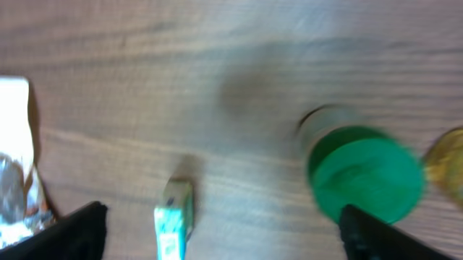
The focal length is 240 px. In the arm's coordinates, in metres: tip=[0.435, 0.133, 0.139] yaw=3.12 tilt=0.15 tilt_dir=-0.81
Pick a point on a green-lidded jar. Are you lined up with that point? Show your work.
Green-lidded jar: pixel (365, 174)
Where the gripper would land: (246, 119)
Error right in the image: about 0.077 m
Error up in the image: about -0.007 m
Image right, in the arm's axes = (cos(yaw), sin(yaw)) = (cos(3.12), sin(3.12)) = (-1.000, 0.022)
Image up, in the arm's axes = (-sin(yaw), cos(yaw)) = (-0.022, -1.000)
Move = error right * image right + error up * image up = 0.077 * (-1.000, 0.022) + (-0.007) * (-0.022, -1.000) = (-0.077, 0.009) m
Goal = tip + move = (0.435, 0.133) + (-0.077, 0.009) = (0.358, 0.142) m
Distance to move = sqrt((-0.077)^2 + 0.009^2) = 0.078 m
Lined up (within 0.02 m)? 0.078 >= 0.02, so no
